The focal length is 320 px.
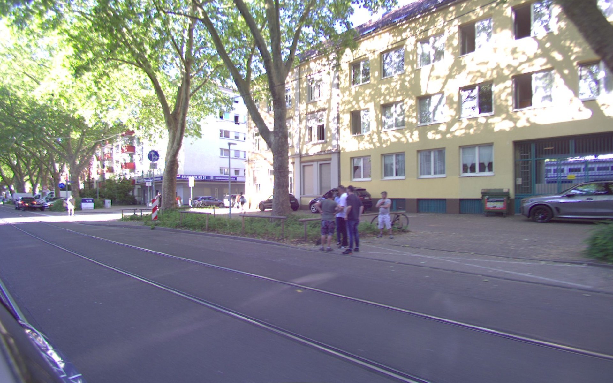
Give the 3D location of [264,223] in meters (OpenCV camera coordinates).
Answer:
(-1.66, 1.45, 14.31)

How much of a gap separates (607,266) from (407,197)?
1454cm

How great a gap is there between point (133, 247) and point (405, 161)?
1684 centimetres

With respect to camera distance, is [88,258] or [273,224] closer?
[88,258]

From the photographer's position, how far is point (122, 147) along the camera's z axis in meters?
55.1

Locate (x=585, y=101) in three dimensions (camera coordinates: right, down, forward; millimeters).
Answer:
(13343, -4058, 14971)

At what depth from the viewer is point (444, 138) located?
63.5 ft

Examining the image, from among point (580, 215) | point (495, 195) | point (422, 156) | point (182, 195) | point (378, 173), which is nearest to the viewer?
point (580, 215)

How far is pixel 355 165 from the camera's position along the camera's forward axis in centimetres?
2409

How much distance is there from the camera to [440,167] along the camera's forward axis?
65.1 ft

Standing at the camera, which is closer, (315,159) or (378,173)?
(378,173)

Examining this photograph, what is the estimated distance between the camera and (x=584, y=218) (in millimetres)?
12740

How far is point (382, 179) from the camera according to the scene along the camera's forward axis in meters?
22.5

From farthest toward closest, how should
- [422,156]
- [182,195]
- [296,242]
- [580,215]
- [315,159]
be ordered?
[182,195] > [315,159] > [422,156] > [580,215] > [296,242]

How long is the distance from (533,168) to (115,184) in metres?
60.2

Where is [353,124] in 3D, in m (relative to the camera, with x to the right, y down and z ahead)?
(4.02, -4.97, 24.75)

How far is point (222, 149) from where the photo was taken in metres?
47.5

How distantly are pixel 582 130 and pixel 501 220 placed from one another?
5506mm

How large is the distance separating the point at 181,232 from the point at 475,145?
16.6 meters

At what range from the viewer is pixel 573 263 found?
21.9 feet

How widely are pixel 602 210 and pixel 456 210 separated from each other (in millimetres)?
6973

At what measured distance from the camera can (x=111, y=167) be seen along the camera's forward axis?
215ft

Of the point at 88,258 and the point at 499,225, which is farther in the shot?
the point at 499,225
